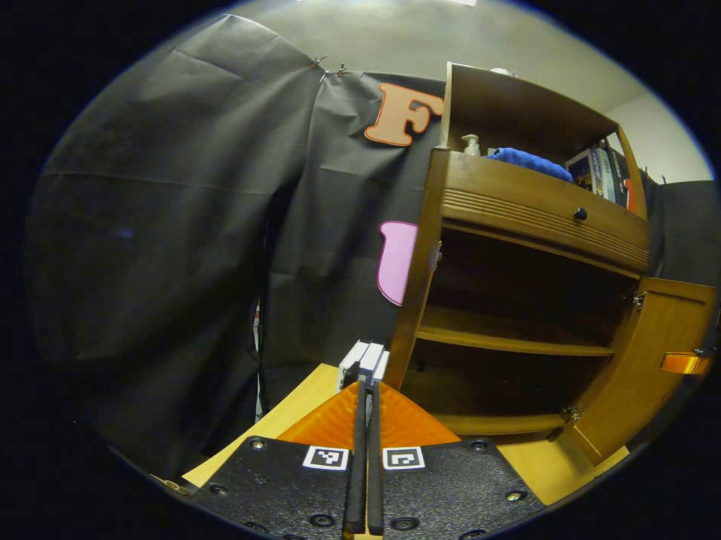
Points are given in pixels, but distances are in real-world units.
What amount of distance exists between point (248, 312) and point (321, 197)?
1.392 feet

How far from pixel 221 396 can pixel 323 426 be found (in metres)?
0.727

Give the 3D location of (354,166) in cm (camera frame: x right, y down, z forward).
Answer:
(-2.4, -37.1, 69.1)

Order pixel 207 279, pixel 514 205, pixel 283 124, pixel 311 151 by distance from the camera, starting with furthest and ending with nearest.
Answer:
pixel 311 151
pixel 283 124
pixel 207 279
pixel 514 205

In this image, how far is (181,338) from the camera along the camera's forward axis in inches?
15.91

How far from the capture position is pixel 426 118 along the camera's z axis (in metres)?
0.688

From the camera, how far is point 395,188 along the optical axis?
28.52 inches

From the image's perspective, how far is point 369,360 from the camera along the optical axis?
45.9cm

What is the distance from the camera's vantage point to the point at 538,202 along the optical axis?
0.308m

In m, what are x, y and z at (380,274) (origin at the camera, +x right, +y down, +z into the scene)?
(0.063, 0.015, 0.756)

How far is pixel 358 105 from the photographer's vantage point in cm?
69.2

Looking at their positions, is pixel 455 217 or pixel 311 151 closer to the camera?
pixel 455 217

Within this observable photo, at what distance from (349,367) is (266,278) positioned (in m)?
0.354

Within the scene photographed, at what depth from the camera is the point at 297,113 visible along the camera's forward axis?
0.576 meters

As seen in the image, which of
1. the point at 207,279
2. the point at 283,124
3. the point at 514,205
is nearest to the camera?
the point at 514,205

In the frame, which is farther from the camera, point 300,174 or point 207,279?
point 300,174

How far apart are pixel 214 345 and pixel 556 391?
40.74 inches

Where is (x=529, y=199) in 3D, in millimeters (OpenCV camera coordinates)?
(280, -136, 313)

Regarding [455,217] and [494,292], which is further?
[494,292]

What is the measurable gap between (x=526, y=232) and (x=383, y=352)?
1.347 feet

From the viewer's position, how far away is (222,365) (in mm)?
542

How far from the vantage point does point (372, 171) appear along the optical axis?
2.276 feet

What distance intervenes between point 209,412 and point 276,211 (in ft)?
2.340
